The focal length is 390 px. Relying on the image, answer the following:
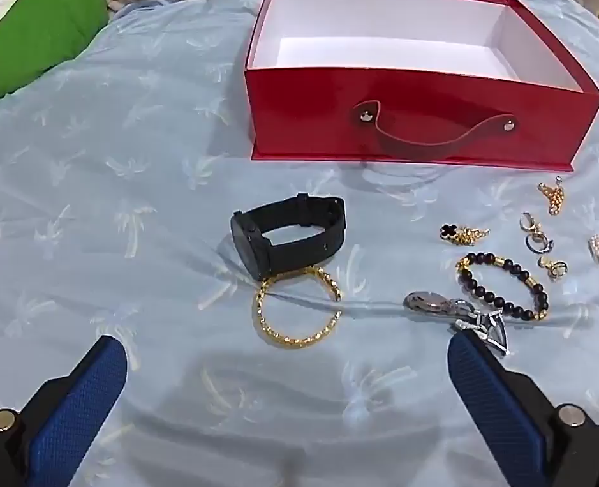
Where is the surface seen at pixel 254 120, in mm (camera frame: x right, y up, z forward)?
(-38, 104, 320)

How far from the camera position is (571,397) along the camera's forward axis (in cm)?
20.9

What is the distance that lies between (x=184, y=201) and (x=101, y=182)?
0.098 metres

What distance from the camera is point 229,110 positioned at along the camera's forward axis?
1.309 feet

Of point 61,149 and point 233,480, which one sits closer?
point 233,480

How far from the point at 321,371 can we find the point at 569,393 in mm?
177

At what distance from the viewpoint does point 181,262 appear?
28.8 centimetres

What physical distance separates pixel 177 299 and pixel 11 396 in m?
0.157

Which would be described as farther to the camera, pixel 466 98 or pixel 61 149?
pixel 61 149

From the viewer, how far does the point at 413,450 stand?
0.670 feet

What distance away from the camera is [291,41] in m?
0.478

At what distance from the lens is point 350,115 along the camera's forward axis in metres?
0.309

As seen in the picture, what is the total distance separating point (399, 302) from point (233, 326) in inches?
4.47

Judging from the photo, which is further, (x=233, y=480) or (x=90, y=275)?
(x=90, y=275)

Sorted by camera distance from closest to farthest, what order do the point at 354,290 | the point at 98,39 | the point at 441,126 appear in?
the point at 354,290 < the point at 441,126 < the point at 98,39

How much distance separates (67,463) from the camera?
68 millimetres

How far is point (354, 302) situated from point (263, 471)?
0.413 ft

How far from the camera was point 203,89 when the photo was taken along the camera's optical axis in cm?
42.8

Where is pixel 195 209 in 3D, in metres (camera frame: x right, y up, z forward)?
(-0.087, 0.028, 0.319)

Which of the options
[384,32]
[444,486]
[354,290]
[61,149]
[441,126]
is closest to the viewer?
[444,486]

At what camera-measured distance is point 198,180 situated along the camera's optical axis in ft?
1.110

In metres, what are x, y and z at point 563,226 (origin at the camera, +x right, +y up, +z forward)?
(0.234, 0.011, 0.291)

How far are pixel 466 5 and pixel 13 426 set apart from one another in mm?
578
